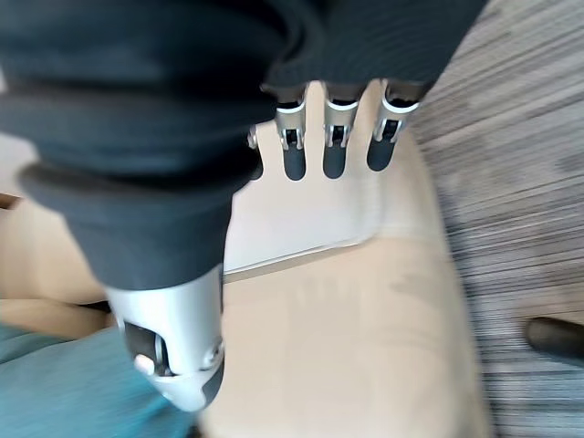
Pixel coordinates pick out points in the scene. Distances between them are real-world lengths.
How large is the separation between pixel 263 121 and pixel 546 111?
734 millimetres

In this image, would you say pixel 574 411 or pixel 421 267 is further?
pixel 574 411

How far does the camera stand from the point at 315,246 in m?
0.282

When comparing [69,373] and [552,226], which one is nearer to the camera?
[69,373]

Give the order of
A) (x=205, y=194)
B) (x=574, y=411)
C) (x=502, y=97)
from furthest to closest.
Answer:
(x=502, y=97) → (x=574, y=411) → (x=205, y=194)

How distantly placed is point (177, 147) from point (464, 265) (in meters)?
0.648

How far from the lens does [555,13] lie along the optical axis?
56.9 centimetres

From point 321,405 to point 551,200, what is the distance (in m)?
0.559

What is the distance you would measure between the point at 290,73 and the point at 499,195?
0.649 meters

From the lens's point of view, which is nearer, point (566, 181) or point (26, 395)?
point (26, 395)

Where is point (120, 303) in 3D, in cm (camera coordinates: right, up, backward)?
(-3.5, -1.6, -6.4)

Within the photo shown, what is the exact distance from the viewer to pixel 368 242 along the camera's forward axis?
0.943 feet

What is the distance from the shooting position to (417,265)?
304 mm

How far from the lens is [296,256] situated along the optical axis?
30.0 cm

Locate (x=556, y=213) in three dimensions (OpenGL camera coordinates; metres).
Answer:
(0.492, 0.034, -0.514)

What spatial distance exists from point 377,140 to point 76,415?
1.223 ft

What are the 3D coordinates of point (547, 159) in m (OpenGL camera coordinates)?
(0.495, 0.136, -0.533)

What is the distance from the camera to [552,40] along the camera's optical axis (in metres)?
0.564

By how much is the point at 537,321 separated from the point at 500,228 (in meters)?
0.171

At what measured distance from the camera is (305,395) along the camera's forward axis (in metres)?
0.281

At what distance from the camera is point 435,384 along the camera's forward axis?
0.876 feet

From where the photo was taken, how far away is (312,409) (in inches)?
10.82

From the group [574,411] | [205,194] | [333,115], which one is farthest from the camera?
[574,411]
